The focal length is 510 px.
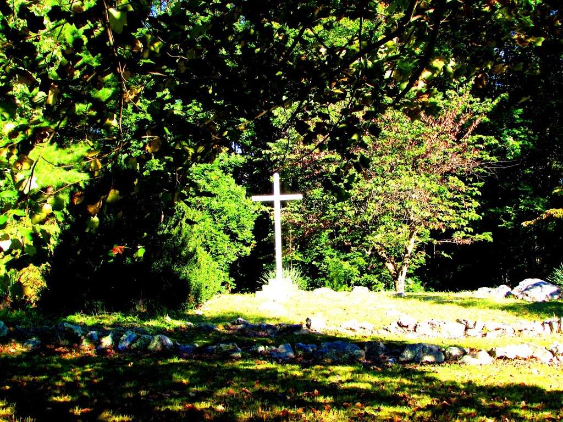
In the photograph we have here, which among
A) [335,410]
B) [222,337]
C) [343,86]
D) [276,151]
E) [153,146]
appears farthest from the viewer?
[276,151]

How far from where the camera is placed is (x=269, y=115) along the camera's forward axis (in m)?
3.64

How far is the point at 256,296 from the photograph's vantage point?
1268 cm

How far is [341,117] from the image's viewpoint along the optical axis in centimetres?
293

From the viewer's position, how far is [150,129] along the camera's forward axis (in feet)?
7.11

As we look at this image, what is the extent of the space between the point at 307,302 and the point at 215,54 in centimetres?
886

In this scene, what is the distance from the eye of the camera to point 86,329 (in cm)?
663

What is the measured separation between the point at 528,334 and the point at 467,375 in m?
3.00

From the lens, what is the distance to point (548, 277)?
14.3 m

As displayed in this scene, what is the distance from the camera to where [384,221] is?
14.8 metres

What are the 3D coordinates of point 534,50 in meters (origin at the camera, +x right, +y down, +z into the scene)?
(7.58, -4.82, 15.25)

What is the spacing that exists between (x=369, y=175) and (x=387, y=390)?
1053cm

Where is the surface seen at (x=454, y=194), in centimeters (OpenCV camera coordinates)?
(541, -51, 1591)

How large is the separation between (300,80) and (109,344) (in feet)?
14.2

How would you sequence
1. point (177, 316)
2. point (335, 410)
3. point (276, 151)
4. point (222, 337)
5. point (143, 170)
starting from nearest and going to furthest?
point (143, 170), point (335, 410), point (222, 337), point (177, 316), point (276, 151)

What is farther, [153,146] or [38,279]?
[38,279]

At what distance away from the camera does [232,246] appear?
46.9 feet

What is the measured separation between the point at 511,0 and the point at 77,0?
2.05 metres

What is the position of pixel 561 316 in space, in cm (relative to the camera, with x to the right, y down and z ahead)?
(478, 181, 867)

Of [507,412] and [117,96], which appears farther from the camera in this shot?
[507,412]

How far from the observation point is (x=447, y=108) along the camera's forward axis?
15102 millimetres

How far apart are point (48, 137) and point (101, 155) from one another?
0.71 ft

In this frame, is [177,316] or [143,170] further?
[177,316]
